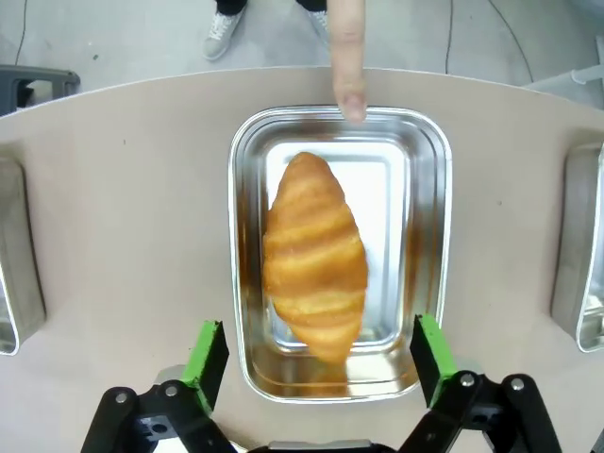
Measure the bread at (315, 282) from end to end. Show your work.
Physical size ≈ 13.1 cm
Opposite edges: (315, 156), (315, 357)
Apparent size = 357 − 156 = 201 px
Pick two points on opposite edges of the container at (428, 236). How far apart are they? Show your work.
Physical size ≈ 13.0 cm
Opposite edges: (230, 254), (447, 254)
Apparent size = 447 − 230 = 217 px
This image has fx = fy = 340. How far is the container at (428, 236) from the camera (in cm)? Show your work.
Depth = focal length × physical size ÷ apparent size = 340 × 13.0 ÷ 217 = 20.4 cm
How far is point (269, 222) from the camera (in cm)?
21.3
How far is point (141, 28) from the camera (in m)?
1.044
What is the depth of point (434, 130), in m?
0.181
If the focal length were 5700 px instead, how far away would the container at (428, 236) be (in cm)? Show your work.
Depth = focal length × physical size ÷ apparent size = 5700 × 13.0 ÷ 217 = 341.5 cm
